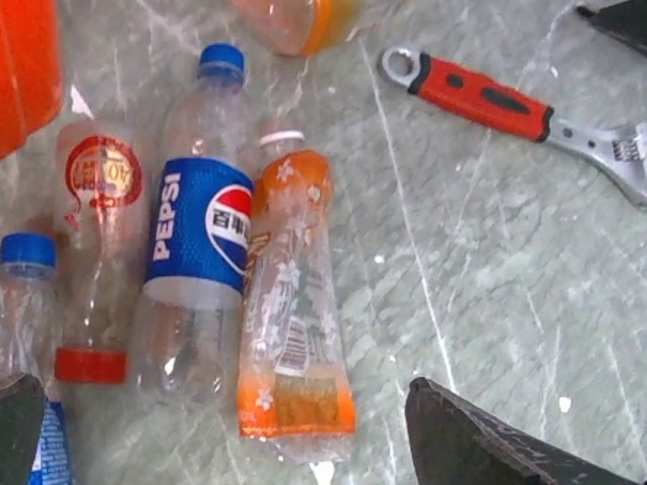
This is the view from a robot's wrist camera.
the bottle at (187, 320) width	54 mm
